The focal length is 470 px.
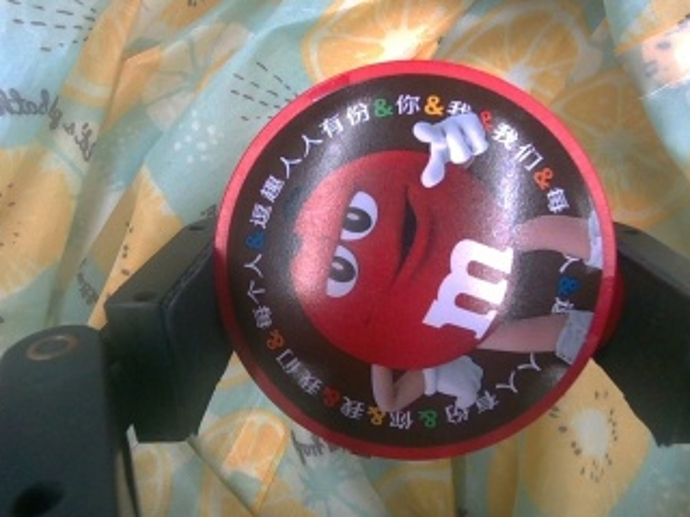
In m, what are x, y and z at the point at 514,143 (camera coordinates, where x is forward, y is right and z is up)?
(0.070, 0.026, 0.018)

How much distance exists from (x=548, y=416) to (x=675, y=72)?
80 mm

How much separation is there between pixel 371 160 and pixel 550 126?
0.028 meters

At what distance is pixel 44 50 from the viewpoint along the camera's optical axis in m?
0.106

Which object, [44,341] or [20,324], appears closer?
[44,341]

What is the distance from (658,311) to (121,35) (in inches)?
5.57

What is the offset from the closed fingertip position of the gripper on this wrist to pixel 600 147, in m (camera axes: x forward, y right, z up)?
(0.020, 0.057, 0.034)

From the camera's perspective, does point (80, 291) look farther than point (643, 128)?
Yes

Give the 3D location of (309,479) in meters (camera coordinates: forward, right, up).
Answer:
(0.125, -0.009, -0.059)

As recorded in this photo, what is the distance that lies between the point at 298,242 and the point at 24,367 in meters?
0.041

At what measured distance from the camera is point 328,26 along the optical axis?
0.378ft

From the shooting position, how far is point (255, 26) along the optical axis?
144 mm

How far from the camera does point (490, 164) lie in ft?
0.231

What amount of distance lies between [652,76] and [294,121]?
73 mm

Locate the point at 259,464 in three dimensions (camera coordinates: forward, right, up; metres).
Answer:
(0.140, -0.025, -0.061)

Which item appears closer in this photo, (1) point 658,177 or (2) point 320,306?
(2) point 320,306

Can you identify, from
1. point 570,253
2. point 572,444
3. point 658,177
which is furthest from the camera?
point 658,177

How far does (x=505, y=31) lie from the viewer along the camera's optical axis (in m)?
0.132

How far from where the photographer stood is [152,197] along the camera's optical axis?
12.1cm

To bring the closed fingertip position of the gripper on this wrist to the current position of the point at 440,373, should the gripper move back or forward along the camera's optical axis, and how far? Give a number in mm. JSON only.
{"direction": "back", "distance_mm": 37}

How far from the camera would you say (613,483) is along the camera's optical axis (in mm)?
114

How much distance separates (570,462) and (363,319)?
7.1 centimetres

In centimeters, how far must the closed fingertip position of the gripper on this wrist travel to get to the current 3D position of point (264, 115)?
5.4

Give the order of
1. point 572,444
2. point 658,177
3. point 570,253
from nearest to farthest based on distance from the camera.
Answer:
point 570,253 → point 572,444 → point 658,177

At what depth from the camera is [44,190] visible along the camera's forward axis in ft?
0.417

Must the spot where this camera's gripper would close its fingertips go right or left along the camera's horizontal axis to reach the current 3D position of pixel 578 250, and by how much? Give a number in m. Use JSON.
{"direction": "right", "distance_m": 0.019}

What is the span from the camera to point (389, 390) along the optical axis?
2.94 inches
